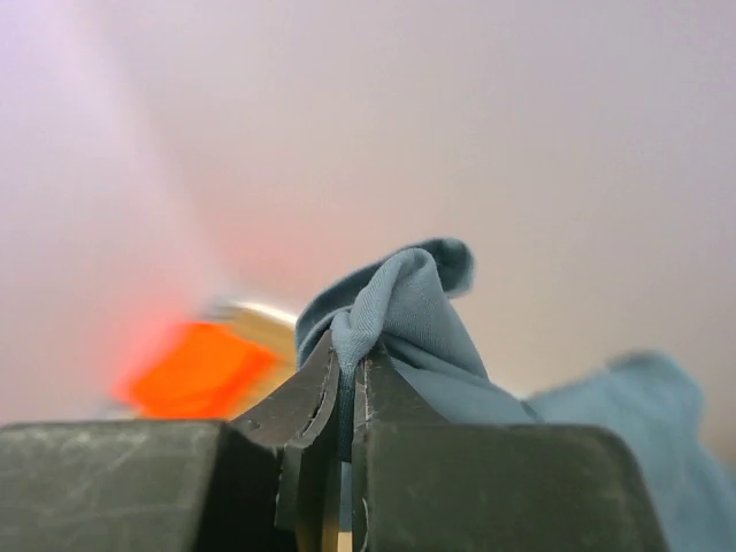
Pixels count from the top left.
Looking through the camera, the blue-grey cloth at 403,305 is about 5.8 inches away.
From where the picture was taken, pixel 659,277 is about 17.7 inches away.
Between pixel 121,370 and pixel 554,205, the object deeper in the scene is pixel 121,370.
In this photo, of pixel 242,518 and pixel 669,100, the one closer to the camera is pixel 242,518.
